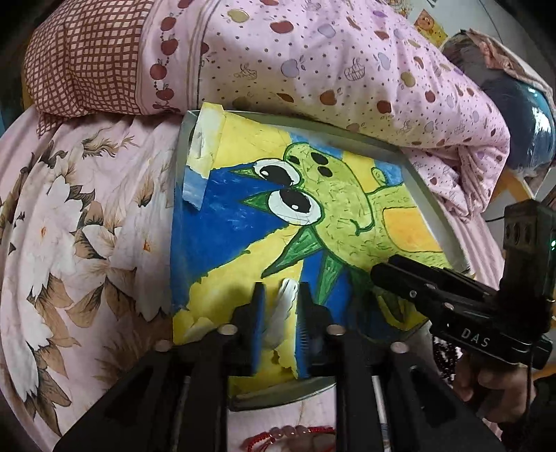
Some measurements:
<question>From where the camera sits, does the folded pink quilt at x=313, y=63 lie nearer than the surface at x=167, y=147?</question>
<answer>Yep.</answer>
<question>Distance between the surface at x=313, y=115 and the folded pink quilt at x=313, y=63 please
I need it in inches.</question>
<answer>2.8 in.</answer>
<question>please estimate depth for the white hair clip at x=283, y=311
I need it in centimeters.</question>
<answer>14.3 cm.</answer>
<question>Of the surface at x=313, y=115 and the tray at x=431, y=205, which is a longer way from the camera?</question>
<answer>The tray at x=431, y=205.</answer>
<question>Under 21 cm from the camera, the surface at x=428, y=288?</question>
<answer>Yep.</answer>
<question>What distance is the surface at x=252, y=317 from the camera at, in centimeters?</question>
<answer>8.5 cm.</answer>
